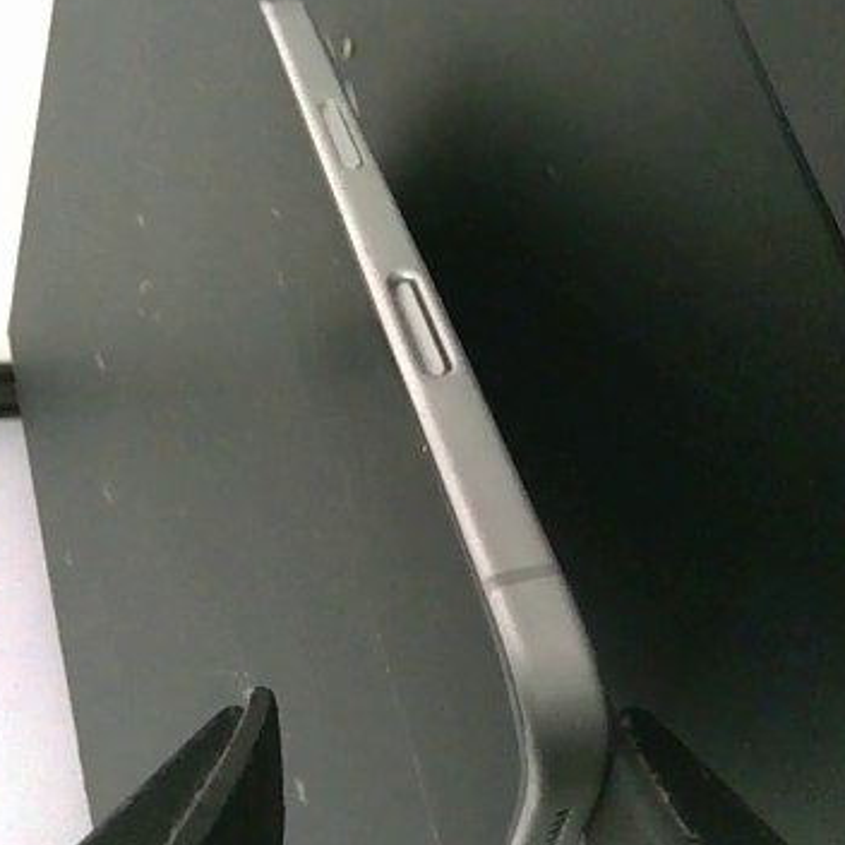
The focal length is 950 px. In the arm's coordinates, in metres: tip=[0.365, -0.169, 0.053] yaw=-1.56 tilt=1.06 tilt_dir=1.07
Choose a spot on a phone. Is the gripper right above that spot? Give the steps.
Phone: at (546, 699)
Where the gripper would land: (725, 692)
Offset right in the image ~ 0.020 m, ignoring height (the point only appears left of the landing spot because of the viewpoint)
Offset up in the image ~ 0.011 m
Image right, in the arm's axes = (cos(yaw), sin(yaw)) = (cos(-1.56), sin(-1.56)) = (0.011, -1.000)
Image up, in the arm's axes = (-sin(yaw), cos(yaw)) = (1.000, 0.011)
Move = offset right * image right + offset up * image up = 0.020 * (0.011, -1.000) + 0.011 * (1.000, 0.011) = (0.011, -0.020) m
Target = tip + move = (0.365, -0.169) + (0.011, -0.020) = (0.376, -0.189) m
Length of the move = sqrt(0.011**2 + (-0.020)**2) = 0.023 m
Lined up (within 0.02 m)? 0.023 >= 0.02, so no
